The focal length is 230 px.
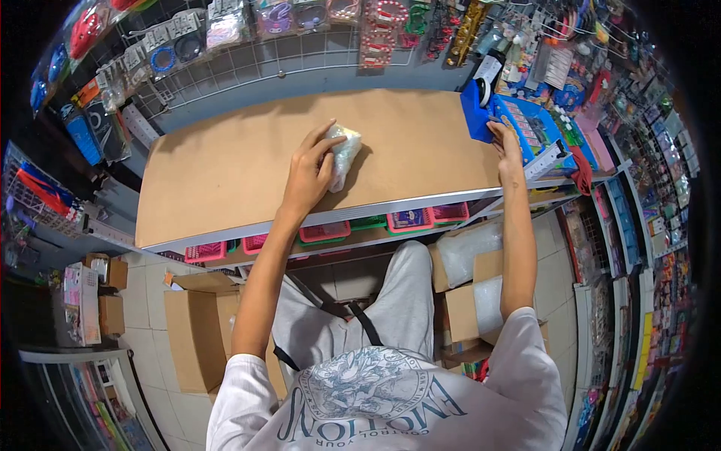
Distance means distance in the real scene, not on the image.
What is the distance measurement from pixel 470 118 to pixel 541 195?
536 mm

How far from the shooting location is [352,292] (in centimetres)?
107.4

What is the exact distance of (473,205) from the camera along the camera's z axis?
25.72 inches

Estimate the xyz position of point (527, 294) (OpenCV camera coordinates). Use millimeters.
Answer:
(291, 108, 293)

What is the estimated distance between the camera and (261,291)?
0.314 m

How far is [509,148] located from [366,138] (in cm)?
29.1

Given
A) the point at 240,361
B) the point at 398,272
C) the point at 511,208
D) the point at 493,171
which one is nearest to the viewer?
the point at 240,361

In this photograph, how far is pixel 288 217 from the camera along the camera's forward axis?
341 millimetres

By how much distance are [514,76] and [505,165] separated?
29.8 cm

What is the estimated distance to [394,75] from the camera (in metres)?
0.480

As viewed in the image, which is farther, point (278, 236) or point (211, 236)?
point (211, 236)

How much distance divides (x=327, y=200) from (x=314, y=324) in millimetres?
323

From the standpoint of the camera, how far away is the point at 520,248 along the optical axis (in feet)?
1.051

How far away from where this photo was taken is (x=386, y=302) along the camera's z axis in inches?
23.42

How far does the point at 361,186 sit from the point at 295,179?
0.418ft

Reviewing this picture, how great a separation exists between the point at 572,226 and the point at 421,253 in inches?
55.46

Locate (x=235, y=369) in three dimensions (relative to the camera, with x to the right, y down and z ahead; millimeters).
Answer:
(-165, 196, 250)

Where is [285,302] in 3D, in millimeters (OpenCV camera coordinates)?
(-174, 191, 563)

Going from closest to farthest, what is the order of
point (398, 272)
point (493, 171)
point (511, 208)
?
point (511, 208), point (493, 171), point (398, 272)

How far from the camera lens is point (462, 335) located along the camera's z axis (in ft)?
2.261

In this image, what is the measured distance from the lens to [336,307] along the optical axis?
3.348 ft

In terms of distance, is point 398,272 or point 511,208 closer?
point 511,208
